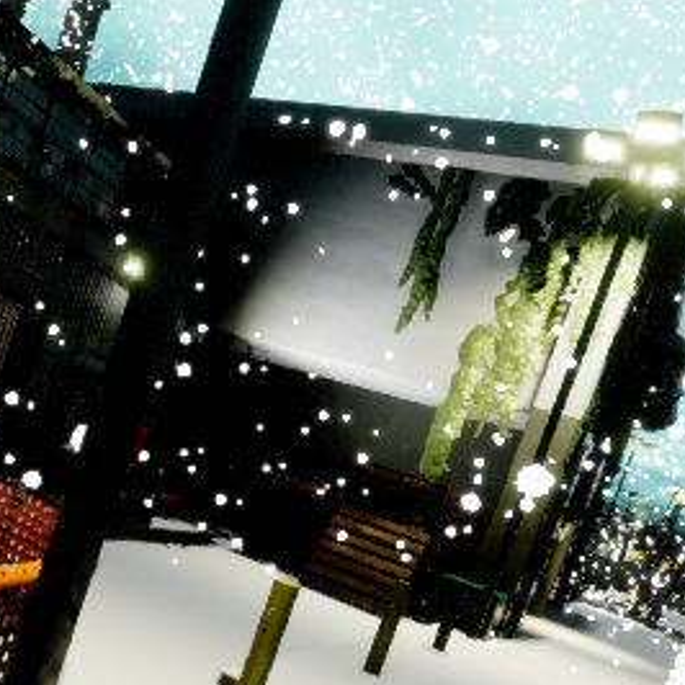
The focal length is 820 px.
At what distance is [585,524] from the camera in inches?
1458

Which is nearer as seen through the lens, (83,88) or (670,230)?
(83,88)

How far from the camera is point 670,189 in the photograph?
19.7 m

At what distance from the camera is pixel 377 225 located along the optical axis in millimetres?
21827

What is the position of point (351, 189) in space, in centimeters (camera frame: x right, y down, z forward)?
(0, -364, 2229)

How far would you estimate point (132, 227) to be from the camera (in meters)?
18.5

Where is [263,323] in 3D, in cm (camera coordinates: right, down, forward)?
(-216, -42, 2208)

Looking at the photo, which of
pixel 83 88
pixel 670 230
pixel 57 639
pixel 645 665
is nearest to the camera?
pixel 57 639

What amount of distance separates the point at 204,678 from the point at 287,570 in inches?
423

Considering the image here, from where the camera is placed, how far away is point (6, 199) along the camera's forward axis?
14.9 m

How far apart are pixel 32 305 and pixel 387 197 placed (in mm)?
9857

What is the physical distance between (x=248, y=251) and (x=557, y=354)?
8325 millimetres

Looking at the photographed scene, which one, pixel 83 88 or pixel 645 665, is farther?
pixel 645 665

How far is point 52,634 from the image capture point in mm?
3394

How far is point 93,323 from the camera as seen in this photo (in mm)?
17920

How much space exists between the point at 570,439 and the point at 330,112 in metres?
9.68

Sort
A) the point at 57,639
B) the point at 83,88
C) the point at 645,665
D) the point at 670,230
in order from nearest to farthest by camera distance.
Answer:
the point at 57,639
the point at 83,88
the point at 670,230
the point at 645,665

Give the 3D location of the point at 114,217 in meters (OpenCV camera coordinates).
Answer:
(-4.96, -2.64, 17.96)

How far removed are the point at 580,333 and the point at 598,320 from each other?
0.41 m

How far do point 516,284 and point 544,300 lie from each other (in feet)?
2.38

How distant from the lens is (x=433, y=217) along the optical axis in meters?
21.3

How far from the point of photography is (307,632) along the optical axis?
457 inches
